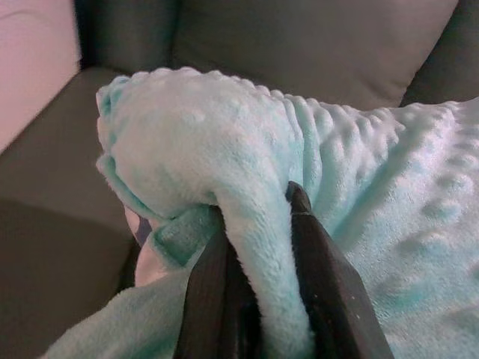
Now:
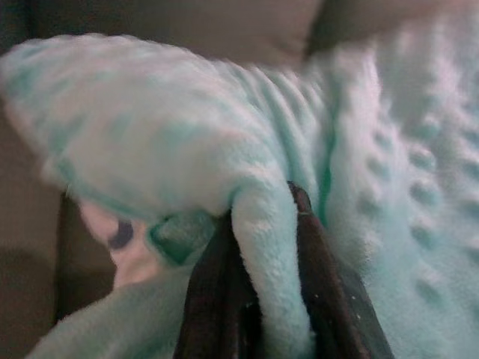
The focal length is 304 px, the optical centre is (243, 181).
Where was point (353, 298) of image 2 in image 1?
on the gripper
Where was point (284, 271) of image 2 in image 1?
moved
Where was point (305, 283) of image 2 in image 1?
on the gripper
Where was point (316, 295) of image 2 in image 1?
on the gripper
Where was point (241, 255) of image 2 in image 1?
on the gripper
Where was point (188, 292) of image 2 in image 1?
on the gripper
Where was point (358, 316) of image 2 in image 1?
on the gripper
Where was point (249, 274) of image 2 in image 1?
on the gripper
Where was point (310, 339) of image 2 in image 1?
on the gripper
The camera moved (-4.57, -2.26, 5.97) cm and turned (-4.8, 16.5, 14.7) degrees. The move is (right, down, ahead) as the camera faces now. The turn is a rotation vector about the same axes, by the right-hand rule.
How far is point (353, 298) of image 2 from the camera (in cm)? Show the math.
Same point in image 1: it moves with the camera, so can't triangulate
Depth ~ 6.0 cm
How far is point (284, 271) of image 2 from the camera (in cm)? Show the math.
Same point in image 1: it moved, so can't triangulate
Depth ~ 6.0 cm
